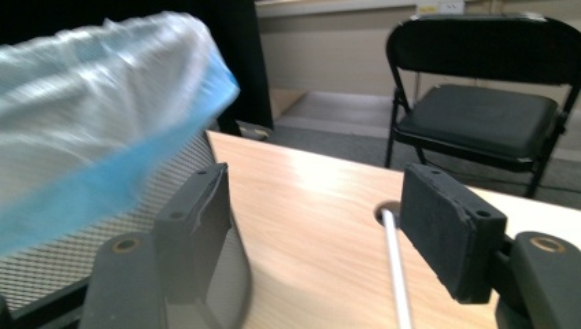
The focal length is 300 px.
**Question:** I wonder if the spot at column 277, row 206 is further away from the camera than the stick located at column 399, row 273.
**Answer:** yes

**Question:** How far is the spot at column 178, row 124 from me, looking through this camera, in meters? Number only.
**Answer:** 0.157

**Question:** Which is farther out, the spot at column 373, row 121 or the spot at column 155, row 191?
**Answer:** spot at column 373, row 121

**Question:** What's the camera's distance to the spot at column 258, row 292, in meters? Number only.
**Answer:** 0.329

**Question:** What is the distance between the stick located at column 399, row 273 and the spot at column 178, row 124, measured point to point, in meters? Number only.
**Answer:** 0.270

**Question:** Of the two, the spot at column 329, row 315 and the spot at column 265, row 177, which one is farther back?
**Answer:** spot at column 265, row 177

**Question:** how far is the spot at column 155, row 191 from the spot at column 277, row 206 in real life
(in meters) Number only.
**Answer:** 0.270

**Question:** What's the distance between the spot at column 258, row 292 and the spot at column 373, row 121, in meters? Number only.
**Answer:** 1.748

